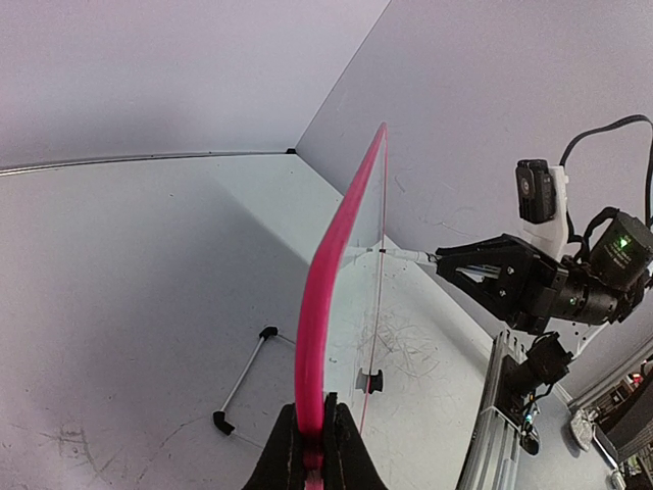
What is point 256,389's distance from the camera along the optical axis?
1.158 feet

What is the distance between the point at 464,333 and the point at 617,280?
1.593 feet

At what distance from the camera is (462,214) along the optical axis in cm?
76.7

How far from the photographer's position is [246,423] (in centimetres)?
31.4

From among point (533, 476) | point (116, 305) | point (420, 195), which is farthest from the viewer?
point (420, 195)

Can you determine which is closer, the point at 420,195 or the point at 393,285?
the point at 393,285

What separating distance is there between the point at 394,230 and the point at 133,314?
66.4cm

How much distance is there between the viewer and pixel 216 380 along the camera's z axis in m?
0.34

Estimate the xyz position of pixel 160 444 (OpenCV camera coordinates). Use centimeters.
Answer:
(-14.0, 18.3, 25.0)

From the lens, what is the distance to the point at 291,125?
34.56 inches

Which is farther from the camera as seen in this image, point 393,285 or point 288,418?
point 393,285

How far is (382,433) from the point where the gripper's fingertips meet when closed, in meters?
0.35

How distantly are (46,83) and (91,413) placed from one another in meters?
0.42

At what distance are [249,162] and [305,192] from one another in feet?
0.47

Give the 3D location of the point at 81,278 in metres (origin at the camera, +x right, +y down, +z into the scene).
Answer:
(-0.266, 0.044, 0.327)

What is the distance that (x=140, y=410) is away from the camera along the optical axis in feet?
0.86

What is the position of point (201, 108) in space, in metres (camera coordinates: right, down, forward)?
(-0.224, -0.250, 0.613)

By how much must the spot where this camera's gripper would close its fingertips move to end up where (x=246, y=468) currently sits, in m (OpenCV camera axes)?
(-0.068, 0.165, 0.181)

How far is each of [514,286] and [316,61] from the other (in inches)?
27.14

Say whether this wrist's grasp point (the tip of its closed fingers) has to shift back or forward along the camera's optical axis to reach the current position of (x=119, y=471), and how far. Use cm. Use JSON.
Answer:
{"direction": "forward", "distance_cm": 11.7}

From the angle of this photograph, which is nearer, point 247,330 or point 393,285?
point 247,330

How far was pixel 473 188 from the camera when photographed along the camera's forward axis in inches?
29.26

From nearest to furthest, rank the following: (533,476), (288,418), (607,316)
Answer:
(288,418)
(607,316)
(533,476)

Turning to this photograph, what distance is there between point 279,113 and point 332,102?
6.74 inches

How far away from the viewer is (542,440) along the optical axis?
0.52 metres

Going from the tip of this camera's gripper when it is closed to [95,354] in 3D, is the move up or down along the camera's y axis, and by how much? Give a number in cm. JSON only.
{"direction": "down", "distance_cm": 6.0}

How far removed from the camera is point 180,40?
0.46 m
